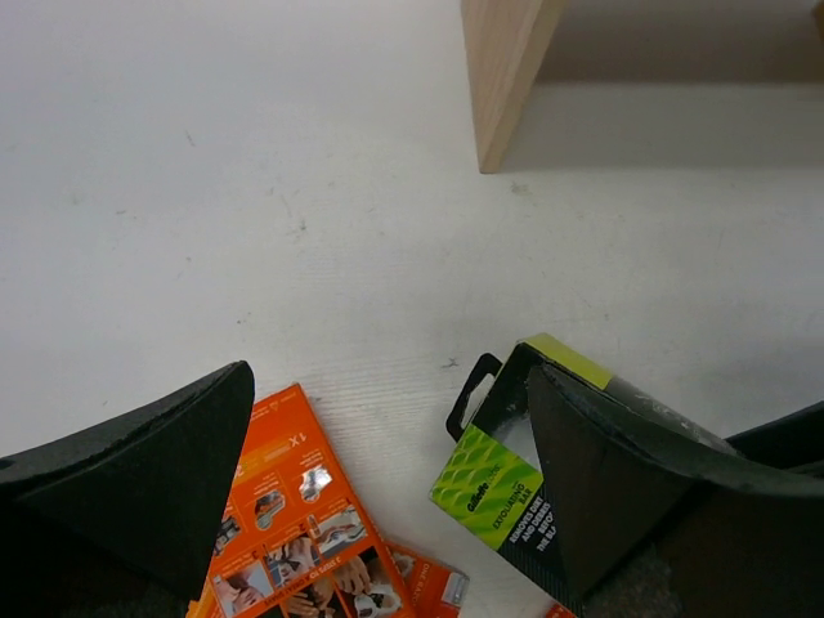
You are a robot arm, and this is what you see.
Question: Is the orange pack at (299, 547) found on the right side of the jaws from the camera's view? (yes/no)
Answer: No.

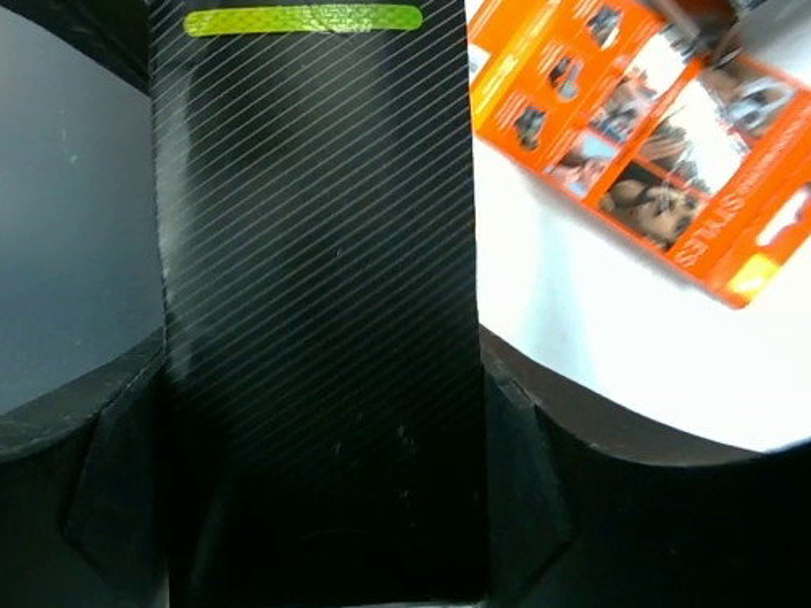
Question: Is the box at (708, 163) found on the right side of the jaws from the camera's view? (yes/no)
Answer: Yes.

